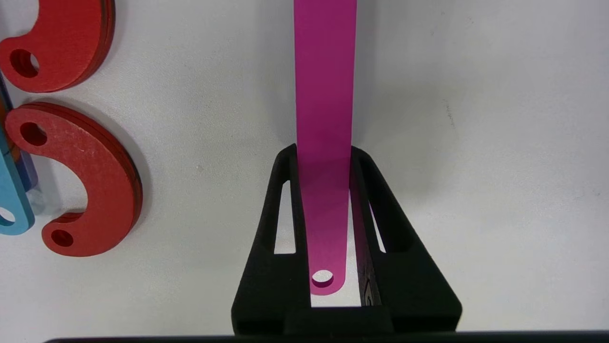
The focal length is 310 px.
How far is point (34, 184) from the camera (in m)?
0.134
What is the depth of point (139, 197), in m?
0.137
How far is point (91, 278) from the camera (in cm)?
16.0
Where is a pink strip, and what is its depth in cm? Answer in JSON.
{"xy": [324, 17], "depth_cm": 9.1}
